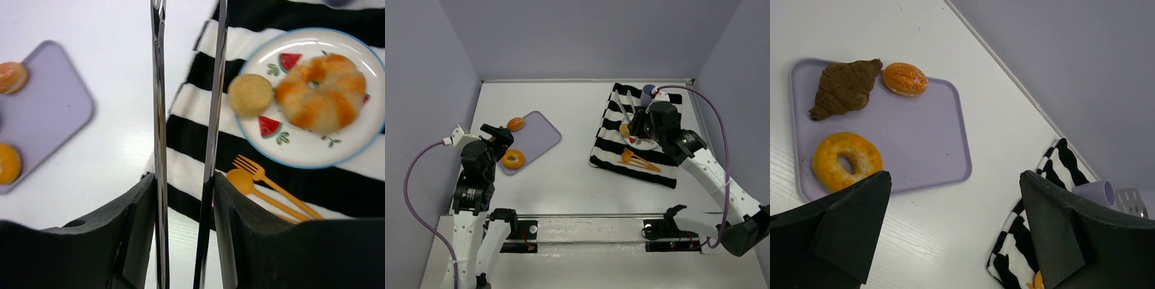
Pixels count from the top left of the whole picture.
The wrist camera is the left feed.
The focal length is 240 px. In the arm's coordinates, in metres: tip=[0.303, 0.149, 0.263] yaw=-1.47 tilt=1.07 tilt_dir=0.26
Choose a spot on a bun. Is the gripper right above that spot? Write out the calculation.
Bun: at (251, 94)
Going straight down, the gripper lands at: (233, 182)
Offset right in the image ≈ 0.036 m
Offset up in the image ≈ 0.122 m
Image right, in the arm's axes = (cos(yaw), sin(yaw)) = (cos(-1.47), sin(-1.47)) = (0.101, -0.995)
Image up, in the arm's axes = (-sin(yaw), cos(yaw)) = (0.995, 0.101)
Move = offset right * image right + offset up * image up = 0.036 * (0.101, -0.995) + 0.122 * (0.995, 0.101) = (0.125, -0.023) m
New position = tip + move = (0.303, 0.149) + (0.125, -0.023) = (0.428, 0.126) m
Distance to move = sqrt(0.125^2 + (-0.023)^2) = 0.127 m
Lined up (within 0.02 m)? 0.127 >= 0.02, so no
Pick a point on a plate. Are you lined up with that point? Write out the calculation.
Plate: at (300, 151)
Going straight down, the gripper lands at: (233, 182)
Offset right in the image ≈ 0.100 m
Offset up in the image ≈ 0.043 m
Image right, in the arm's axes = (cos(yaw), sin(yaw)) = (cos(-1.47), sin(-1.47)) = (0.101, -0.995)
Image up, in the arm's axes = (-sin(yaw), cos(yaw)) = (0.995, 0.101)
Move = offset right * image right + offset up * image up = 0.100 * (0.101, -0.995) + 0.043 * (0.995, 0.101) = (0.053, -0.095) m
New position = tip + move = (0.303, 0.149) + (0.053, -0.095) = (0.356, 0.054) m
Distance to move = sqrt(0.053^2 + (-0.095)^2) = 0.109 m
Lined up (within 0.02 m)? 0.109 >= 0.02, so no
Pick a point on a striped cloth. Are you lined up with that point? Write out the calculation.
Striped cloth: at (240, 151)
Going straight down, the gripper lands at: (233, 182)
Offset right in the image ≈ 0.015 m
Offset up in the image ≈ 0.048 m
Image right, in the arm's axes = (cos(yaw), sin(yaw)) = (cos(-1.47), sin(-1.47)) = (0.101, -0.995)
Image up, in the arm's axes = (-sin(yaw), cos(yaw)) = (0.995, 0.101)
Move = offset right * image right + offset up * image up = 0.015 * (0.101, -0.995) + 0.048 * (0.995, 0.101) = (0.049, -0.010) m
New position = tip + move = (0.303, 0.149) + (0.049, -0.010) = (0.352, 0.139) m
Distance to move = sqrt(0.049^2 + (-0.010)^2) = 0.050 m
Lined up (within 0.02 m)? 0.050 >= 0.02, so no
